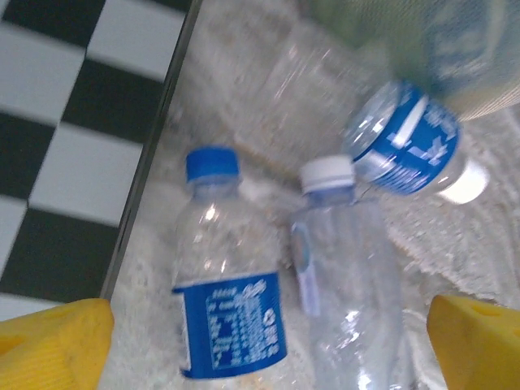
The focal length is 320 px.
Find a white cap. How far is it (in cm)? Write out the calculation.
Location: (328, 174)
Edge pixels: (300, 177), (352, 168)
Apparent span = √((352 - 300)² + (177 - 168)²) = 53 px
True span ≈ 3.2 cm
Depth = focal length · true span / apparent span = 320 · 3.2 / 53 = 19.3 cm
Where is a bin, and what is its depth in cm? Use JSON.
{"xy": [463, 49], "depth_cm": 16.9}
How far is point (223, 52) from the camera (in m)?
0.223
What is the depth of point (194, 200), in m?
0.167
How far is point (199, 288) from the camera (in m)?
0.146
